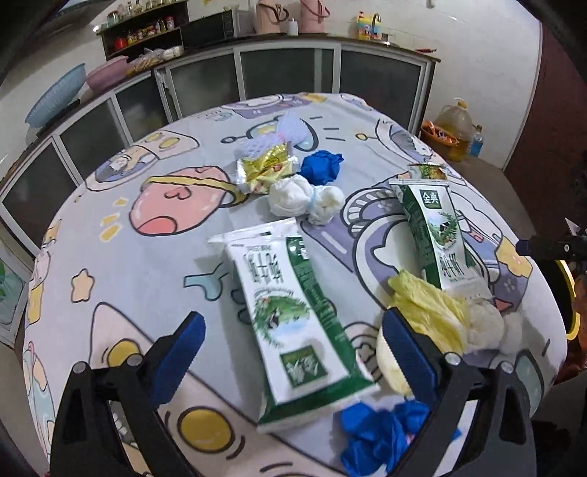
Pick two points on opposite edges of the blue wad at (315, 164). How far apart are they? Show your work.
Physical size: about 4.9 cm
Opposite edges: (302, 160), (338, 173)
Size in the image = sqrt((338 - 302)^2 + (173 - 160)^2) = 38 px
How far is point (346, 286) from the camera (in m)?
0.202
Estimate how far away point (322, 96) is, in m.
0.502
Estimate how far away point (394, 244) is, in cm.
23.0
